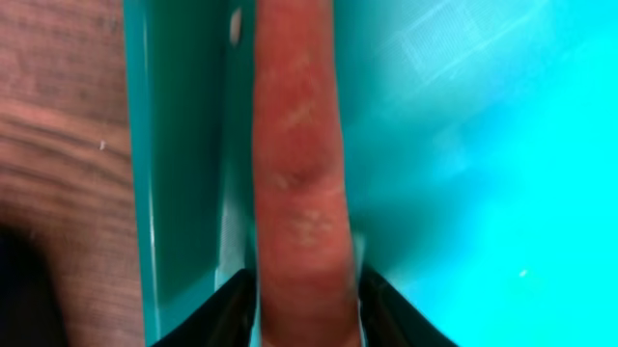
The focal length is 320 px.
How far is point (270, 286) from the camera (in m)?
0.08
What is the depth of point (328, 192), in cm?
7.4
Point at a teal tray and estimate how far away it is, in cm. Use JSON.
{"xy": [477, 77], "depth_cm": 7.8}
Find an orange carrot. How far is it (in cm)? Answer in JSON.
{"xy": [305, 259], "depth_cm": 7.4}
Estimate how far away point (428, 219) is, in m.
0.09
